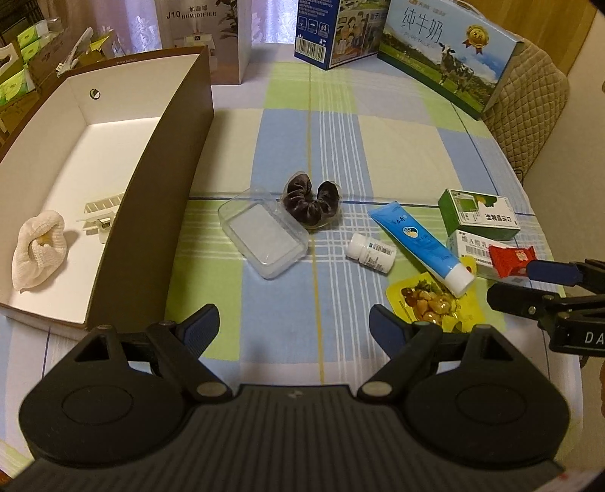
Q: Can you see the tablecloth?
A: Yes
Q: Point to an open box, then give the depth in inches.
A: (x=159, y=197), 8.5 inches
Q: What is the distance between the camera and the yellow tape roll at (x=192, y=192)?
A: The camera can't see the yellow tape roll from here.
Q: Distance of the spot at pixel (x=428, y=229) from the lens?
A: Around 12.1 inches
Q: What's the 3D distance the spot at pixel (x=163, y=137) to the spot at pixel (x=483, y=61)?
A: Around 21.2 inches
